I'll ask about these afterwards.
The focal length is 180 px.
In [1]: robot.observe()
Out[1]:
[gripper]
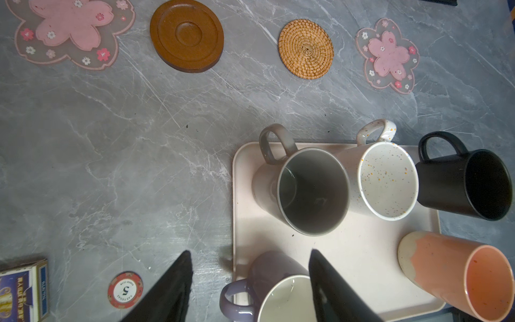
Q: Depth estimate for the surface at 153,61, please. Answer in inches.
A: 10.8
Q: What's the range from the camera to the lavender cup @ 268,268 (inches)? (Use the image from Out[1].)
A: 8.9
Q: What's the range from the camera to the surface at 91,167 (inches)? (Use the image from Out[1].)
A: 9.5
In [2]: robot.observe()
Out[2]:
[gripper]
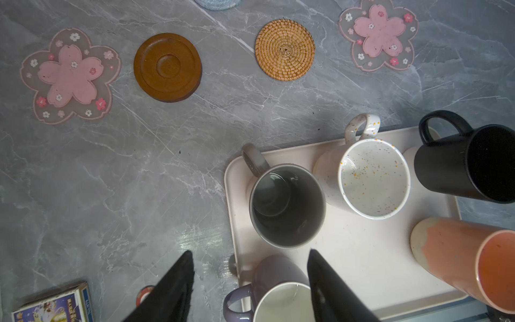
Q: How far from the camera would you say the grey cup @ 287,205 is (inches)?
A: 11.4
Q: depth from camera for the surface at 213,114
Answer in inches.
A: 12.1
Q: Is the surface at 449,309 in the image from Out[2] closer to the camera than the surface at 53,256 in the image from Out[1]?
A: No
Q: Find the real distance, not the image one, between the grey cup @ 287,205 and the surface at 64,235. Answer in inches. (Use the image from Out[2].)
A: 13.7
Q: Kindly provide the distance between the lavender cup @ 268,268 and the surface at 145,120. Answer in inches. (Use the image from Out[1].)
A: 9.9
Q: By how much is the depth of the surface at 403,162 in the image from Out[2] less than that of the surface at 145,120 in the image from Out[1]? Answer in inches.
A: 1.9
